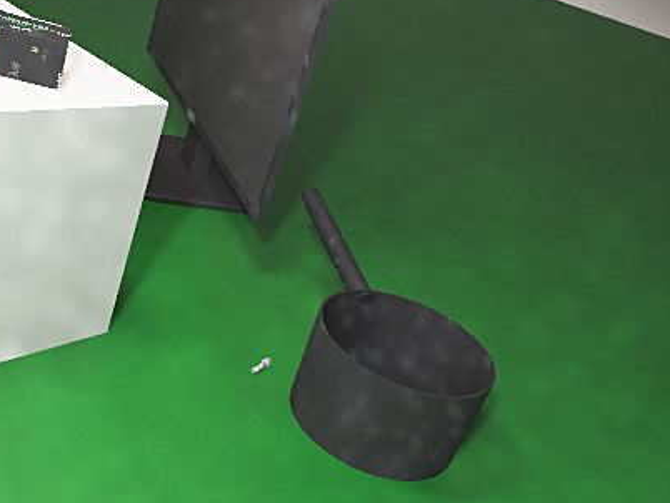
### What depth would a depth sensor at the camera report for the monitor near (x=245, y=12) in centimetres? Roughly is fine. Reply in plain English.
Its depth is about 110 cm.

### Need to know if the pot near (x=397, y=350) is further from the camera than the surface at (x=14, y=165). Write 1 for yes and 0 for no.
1

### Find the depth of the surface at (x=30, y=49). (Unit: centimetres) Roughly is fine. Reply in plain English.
Approximately 70 cm.

